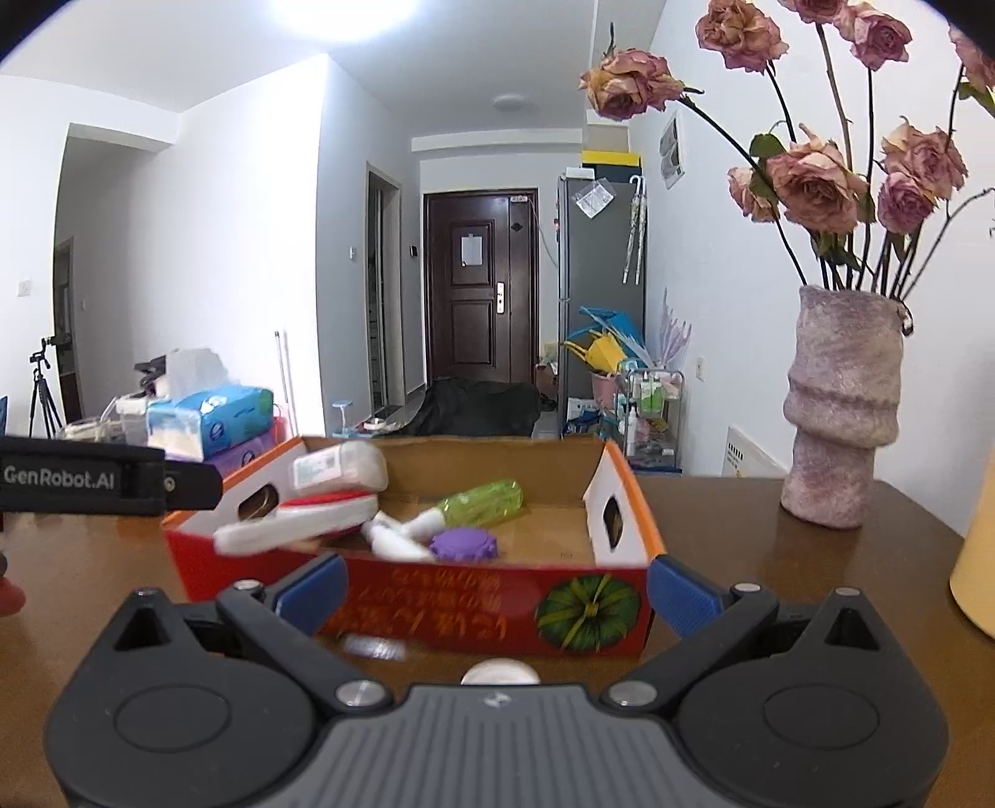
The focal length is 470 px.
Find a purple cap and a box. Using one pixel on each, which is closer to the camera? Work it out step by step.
Purple cap: at (461, 542), depth ≈ 35.4 cm
Box: at (564, 587), depth ≈ 23.5 cm
Comparison: 23.5 < 35.4
Answer: box
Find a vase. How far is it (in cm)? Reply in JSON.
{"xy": [844, 377], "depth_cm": 34.0}
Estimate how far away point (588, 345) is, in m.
2.696
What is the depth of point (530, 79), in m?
2.611
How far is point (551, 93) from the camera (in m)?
2.837
